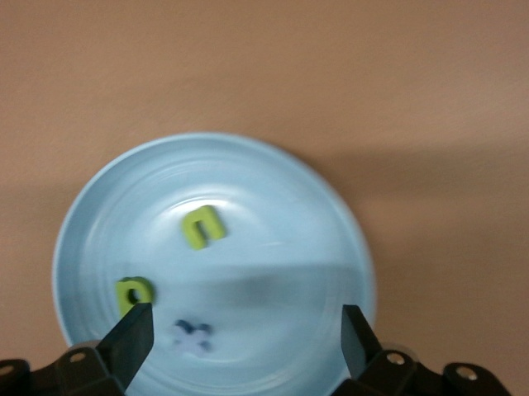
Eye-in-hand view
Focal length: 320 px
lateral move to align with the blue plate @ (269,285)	Right 11mm
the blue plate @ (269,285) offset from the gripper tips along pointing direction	50mm
